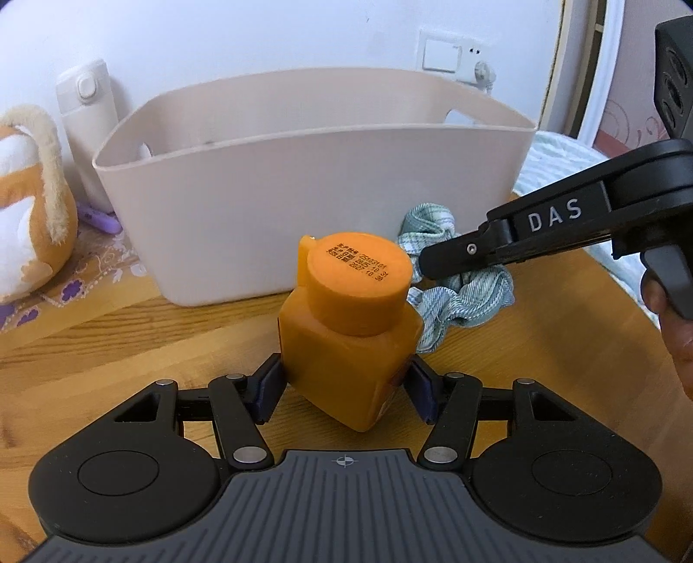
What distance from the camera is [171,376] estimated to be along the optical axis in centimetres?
17.5

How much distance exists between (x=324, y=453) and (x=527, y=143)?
0.215 meters

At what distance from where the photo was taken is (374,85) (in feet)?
0.994

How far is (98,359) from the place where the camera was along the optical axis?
6.91 inches

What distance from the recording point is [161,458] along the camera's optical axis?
0.176 feet

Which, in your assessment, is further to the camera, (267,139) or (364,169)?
(364,169)

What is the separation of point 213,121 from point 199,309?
19.6 cm

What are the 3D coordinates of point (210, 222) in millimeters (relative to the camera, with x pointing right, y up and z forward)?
(-67, 30, 150)

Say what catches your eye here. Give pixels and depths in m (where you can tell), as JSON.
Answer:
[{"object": "beige container", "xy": [312, 190], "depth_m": 0.152}, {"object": "plush toy", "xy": [30, 208]}, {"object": "white flask", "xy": [90, 129], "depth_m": 0.224}, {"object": "orange bottle", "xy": [346, 346], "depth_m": 0.103}]

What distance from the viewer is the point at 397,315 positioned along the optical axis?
0.104 meters

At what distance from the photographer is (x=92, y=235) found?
0.885 feet

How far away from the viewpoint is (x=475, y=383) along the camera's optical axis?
0.309 feet

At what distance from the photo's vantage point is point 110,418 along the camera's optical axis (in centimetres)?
6.5

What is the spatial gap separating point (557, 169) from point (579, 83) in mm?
428

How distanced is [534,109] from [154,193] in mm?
768

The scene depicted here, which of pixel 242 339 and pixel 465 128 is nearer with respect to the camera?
pixel 465 128

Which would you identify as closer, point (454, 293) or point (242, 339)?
point (454, 293)

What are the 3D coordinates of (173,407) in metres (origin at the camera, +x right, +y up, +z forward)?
(-0.048, -0.035, 0.077)
